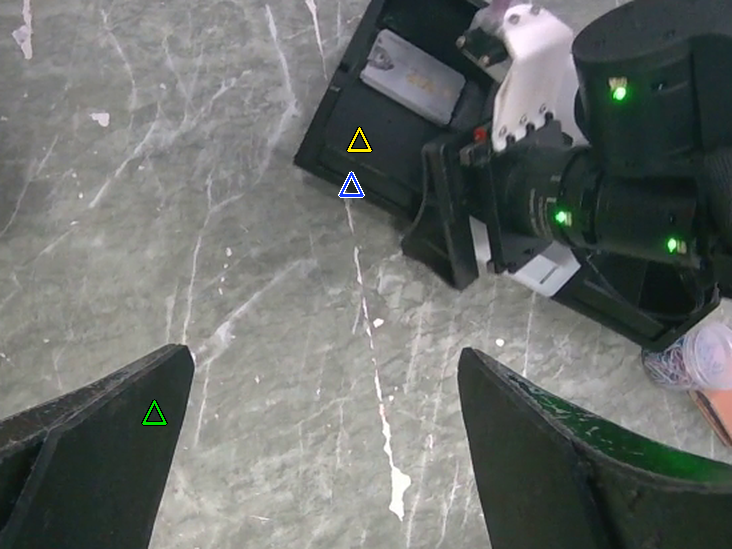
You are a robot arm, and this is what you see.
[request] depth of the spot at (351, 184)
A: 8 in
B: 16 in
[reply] B
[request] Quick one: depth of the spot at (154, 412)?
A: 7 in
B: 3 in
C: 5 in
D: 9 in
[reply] C
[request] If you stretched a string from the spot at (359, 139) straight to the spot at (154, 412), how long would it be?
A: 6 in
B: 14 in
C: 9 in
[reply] B
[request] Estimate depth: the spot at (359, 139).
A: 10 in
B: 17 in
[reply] B
